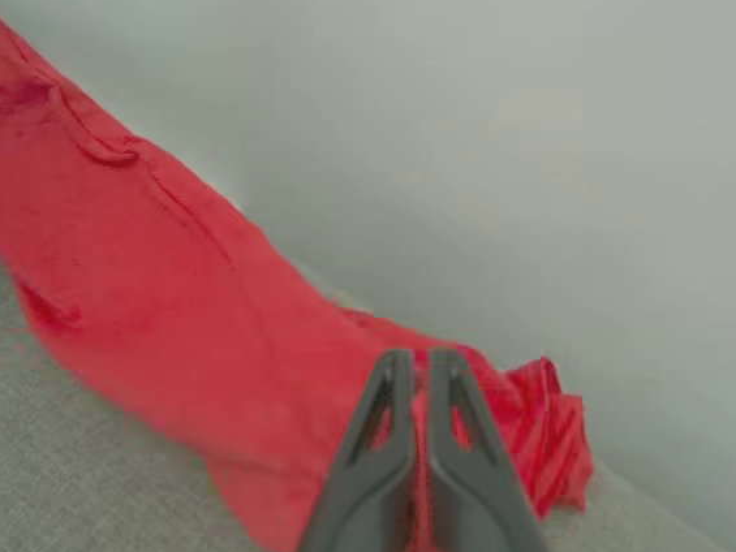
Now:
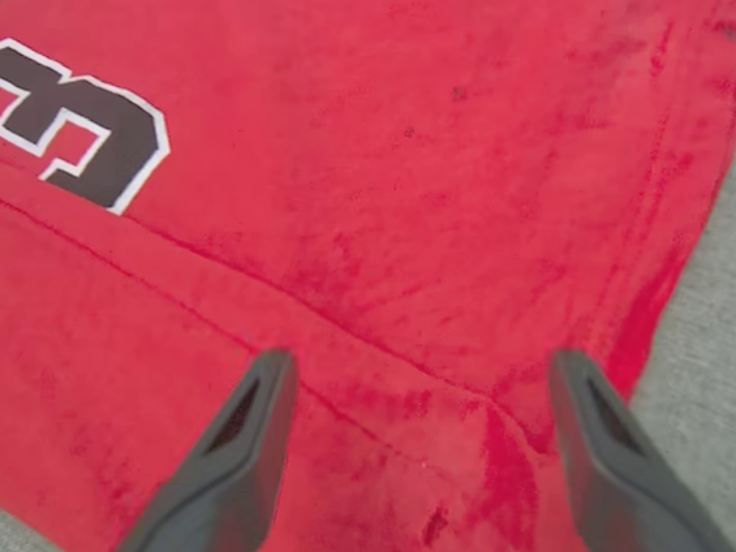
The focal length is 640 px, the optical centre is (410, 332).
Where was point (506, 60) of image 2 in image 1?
out of view
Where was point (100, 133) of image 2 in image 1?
out of view
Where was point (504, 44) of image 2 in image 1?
out of view
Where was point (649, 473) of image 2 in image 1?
on the gripper
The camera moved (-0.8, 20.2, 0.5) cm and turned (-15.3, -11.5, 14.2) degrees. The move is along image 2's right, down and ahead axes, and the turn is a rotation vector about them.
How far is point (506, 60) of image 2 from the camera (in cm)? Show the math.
Match in image 1: out of view, so can't triangulate
Depth by eye ≈ 19.3 cm
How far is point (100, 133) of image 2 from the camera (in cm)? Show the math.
Match in image 1: out of view, so can't triangulate
Depth by eye ≈ 18.7 cm
